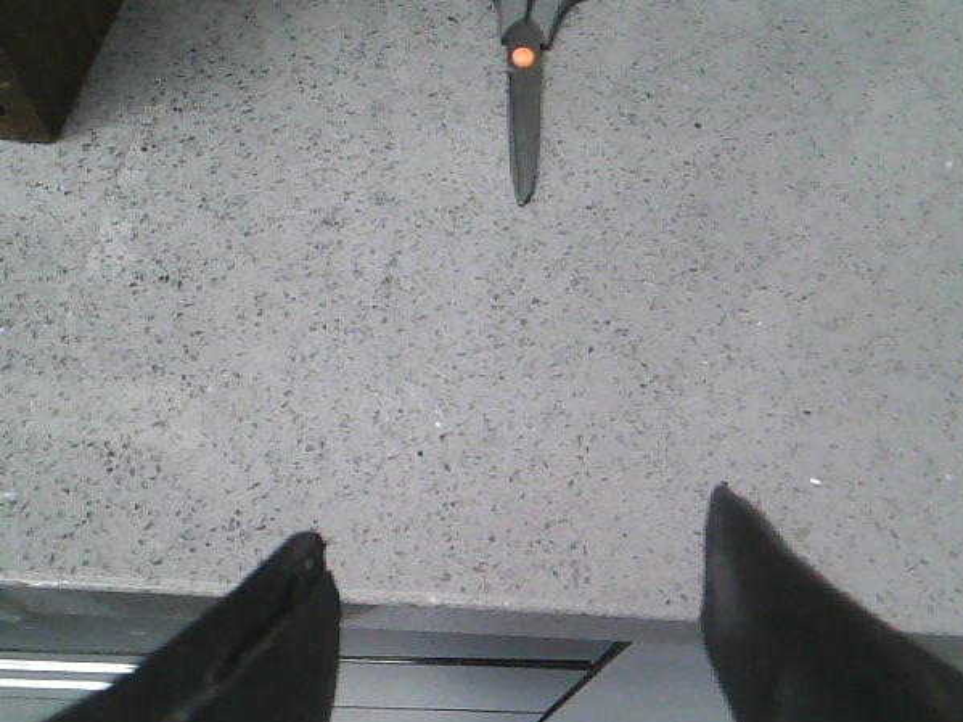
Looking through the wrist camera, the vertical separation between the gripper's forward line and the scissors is 8.6 cm up.
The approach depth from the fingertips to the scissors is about 29.5 cm.
